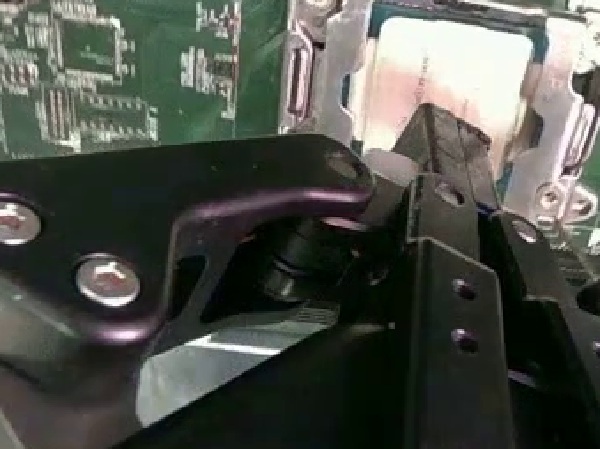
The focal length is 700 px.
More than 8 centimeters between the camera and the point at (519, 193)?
Yep
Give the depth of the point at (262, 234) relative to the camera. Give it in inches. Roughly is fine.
Around 4 inches.
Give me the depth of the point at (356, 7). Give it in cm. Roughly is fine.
The point at (356, 7) sits about 17 centimeters away.
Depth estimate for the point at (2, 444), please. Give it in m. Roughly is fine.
0.07 meters or so.
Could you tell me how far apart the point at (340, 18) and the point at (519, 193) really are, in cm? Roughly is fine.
7 centimeters or so.
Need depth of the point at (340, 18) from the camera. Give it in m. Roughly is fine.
Around 0.17 meters.
